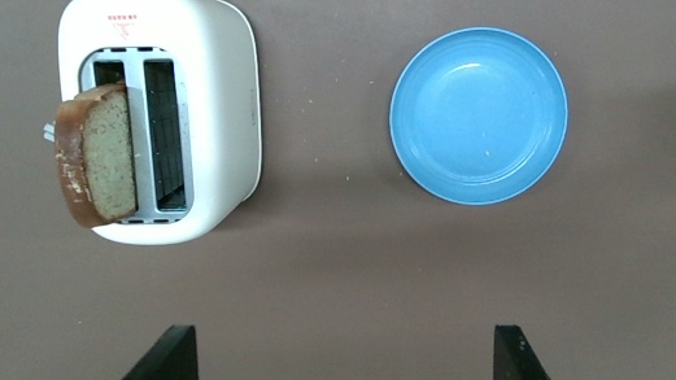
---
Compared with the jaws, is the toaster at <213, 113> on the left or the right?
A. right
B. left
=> B.
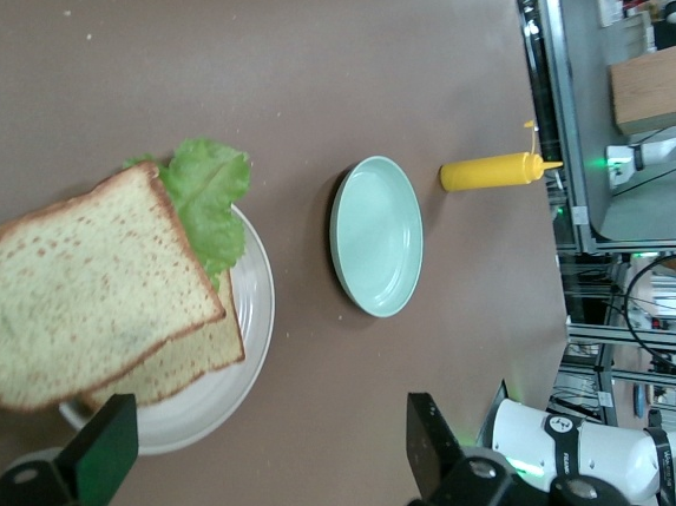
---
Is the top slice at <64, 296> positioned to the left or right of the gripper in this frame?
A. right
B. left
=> B.
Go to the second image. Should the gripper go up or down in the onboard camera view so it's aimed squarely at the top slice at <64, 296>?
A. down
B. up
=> B.
